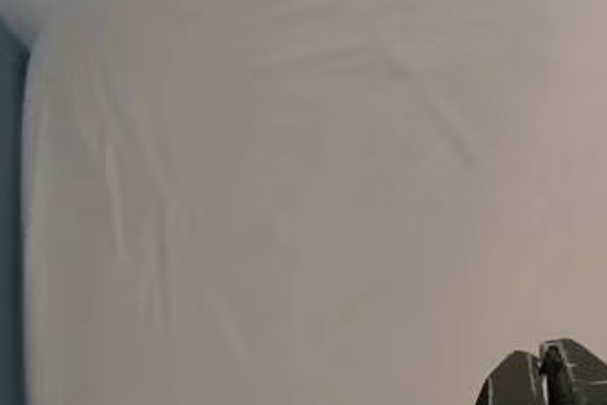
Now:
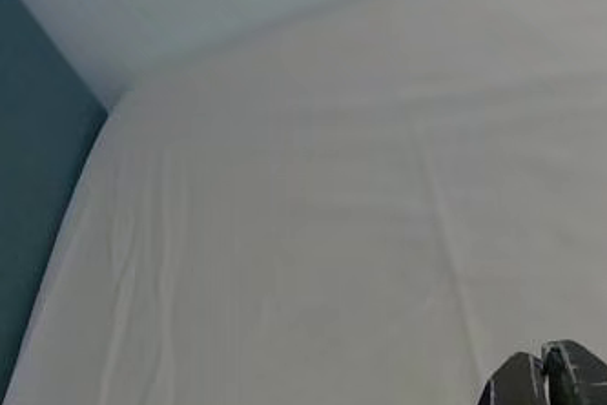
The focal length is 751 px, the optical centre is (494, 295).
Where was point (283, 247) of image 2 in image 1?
[250, 97]
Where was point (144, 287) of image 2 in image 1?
[133, 155]
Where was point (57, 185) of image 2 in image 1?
[8, 107]
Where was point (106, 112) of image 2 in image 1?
[24, 53]
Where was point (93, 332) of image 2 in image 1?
[99, 196]
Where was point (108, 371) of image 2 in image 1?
[126, 215]
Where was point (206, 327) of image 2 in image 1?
[205, 163]
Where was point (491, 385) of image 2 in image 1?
on the gripper
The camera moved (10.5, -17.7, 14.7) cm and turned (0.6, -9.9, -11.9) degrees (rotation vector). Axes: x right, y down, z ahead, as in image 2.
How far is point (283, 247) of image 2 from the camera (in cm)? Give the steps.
Match in image 1: (250, 97)
Lens distortion: small
With the camera's turn undone = (250, 97) rotated by (-0.6, 9.9, 11.9) degrees = (430, 81)
Parallax in y = 81 - 247 = -166 px
Pixels from centre = 81 - 295 = -214 px
Depth = (focal length * move down - pixels from centre * move ahead) / parallax = (751 * (-17.7) - (-214) * 14.7) / (-166) = (-13292.7 - (-3145.8)) / (-166) = -10146.9 / (-166) = 61.1 cm
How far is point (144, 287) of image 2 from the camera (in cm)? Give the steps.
Match in image 1: (133, 155)
Lens distortion: small
With the camera's turn undone = (133, 155) rotated by (-0.6, 9.9, 11.9) degrees = (314, 117)
Parallax in x = 314 - 144 = 170 px
Pixels from centre = 314 - 494 = -180 px
Depth = (focal length * move right - pixels from centre * move ahead) / parallax = (751 * 10.5 - (-180) * 14.7) / 170 = (7885.5 - (-2646)) / 170 = 10531.5 / 170 = 62.0 cm
